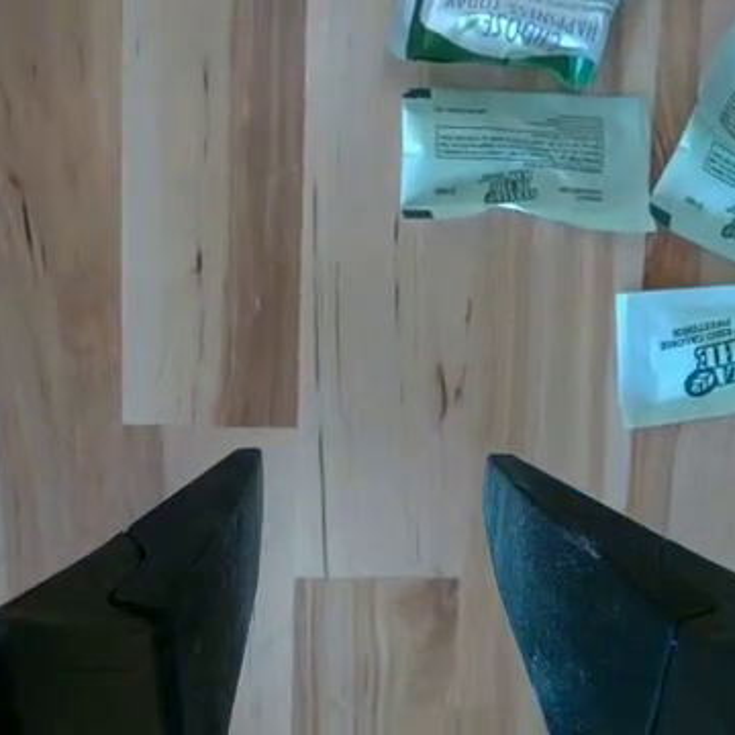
**Question:** Along its longest axis, how long is the packets @ (523, 160)?
**Answer:** about 63mm

**Question:** Does the packets @ (523, 160) have a width larger than 13mm? (Y/N)
**Answer:** Y

**Question:** From the camera, how far is the packets @ (523, 160)?
**Answer:** about 164mm

